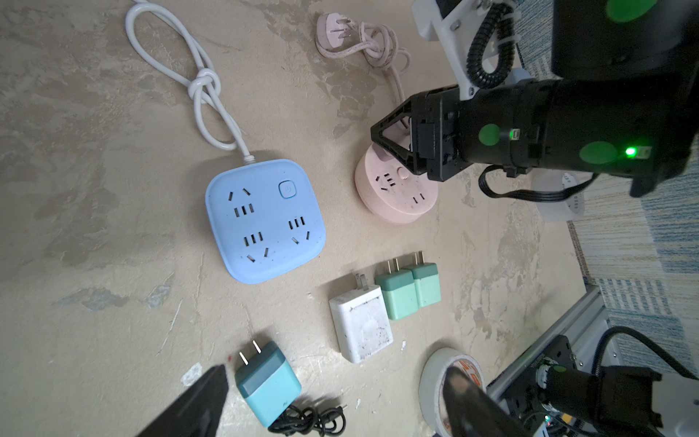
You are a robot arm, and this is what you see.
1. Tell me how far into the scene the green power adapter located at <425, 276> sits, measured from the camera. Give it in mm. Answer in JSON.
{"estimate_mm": 299}
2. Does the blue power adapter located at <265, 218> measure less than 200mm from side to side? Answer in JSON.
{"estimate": true}
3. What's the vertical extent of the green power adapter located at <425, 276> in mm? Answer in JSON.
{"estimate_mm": 27}
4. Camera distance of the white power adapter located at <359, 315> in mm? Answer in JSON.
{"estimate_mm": 247}
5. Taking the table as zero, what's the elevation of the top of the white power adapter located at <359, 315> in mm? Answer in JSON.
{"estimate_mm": 32}
